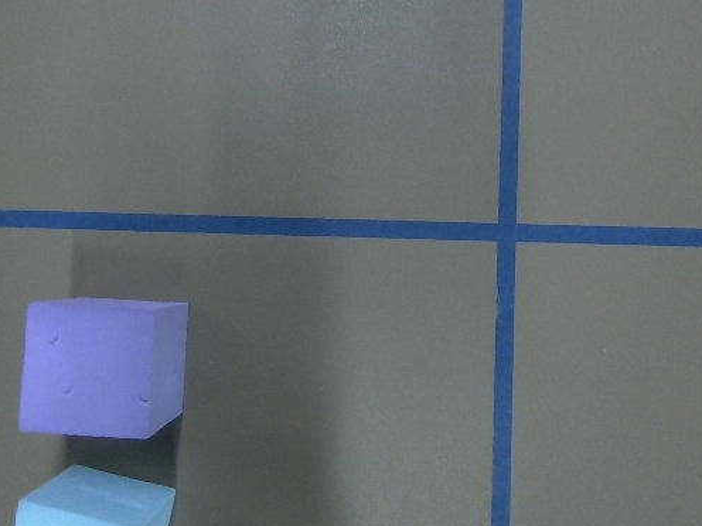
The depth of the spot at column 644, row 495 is 0.35 metres.
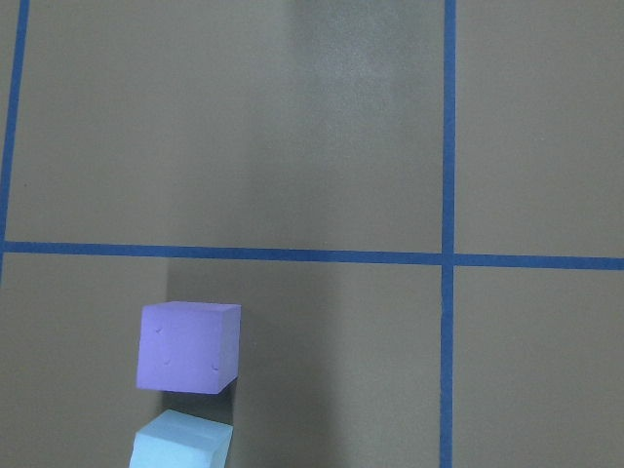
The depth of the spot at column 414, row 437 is 0.37 metres.
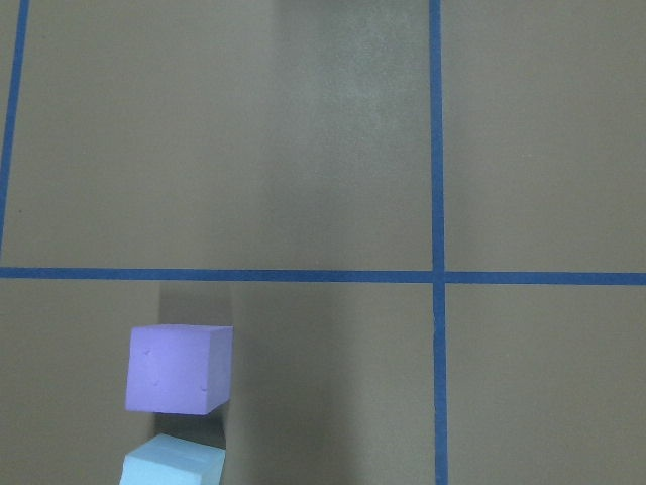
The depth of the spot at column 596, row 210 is 0.38 metres.
